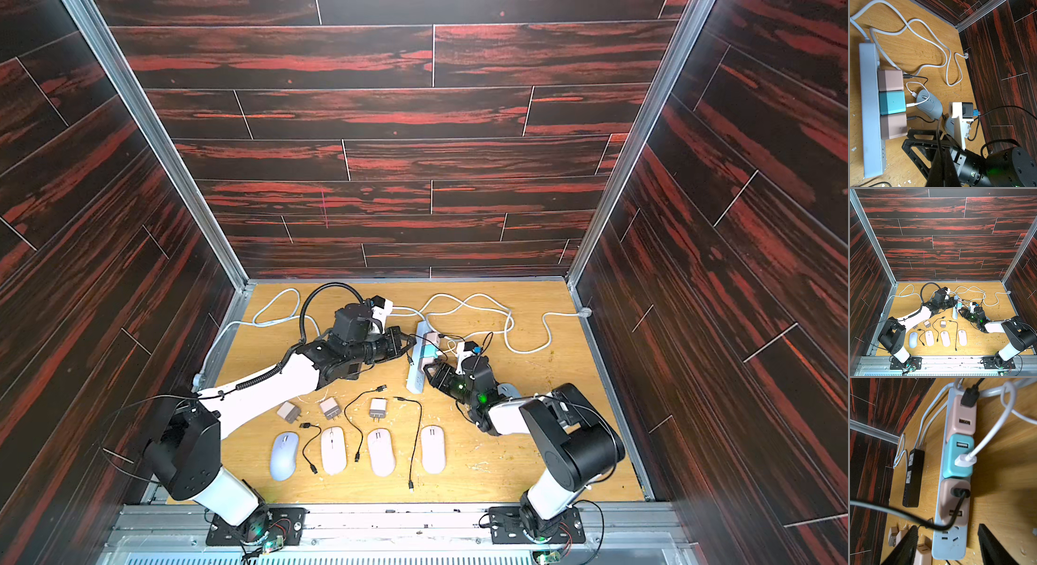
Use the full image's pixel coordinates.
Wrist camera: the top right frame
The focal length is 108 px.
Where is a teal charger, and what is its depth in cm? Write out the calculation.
Location: (892, 102)
Endpoints: (891, 91), (893, 113)
Apparent size = √((893 - 891)² + (113 - 91)²) = 22 px
Actual size ≈ 3.9 cm
Depth = focal length · actual size / apparent size = 108 · 3.9 / 22 = 19.1 cm
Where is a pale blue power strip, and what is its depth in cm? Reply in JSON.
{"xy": [871, 111], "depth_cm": 18.2}
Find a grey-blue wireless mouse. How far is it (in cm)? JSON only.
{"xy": [929, 104], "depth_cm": 31.1}
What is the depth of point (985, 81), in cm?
60.5
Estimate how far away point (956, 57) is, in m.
0.550
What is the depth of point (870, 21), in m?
0.259
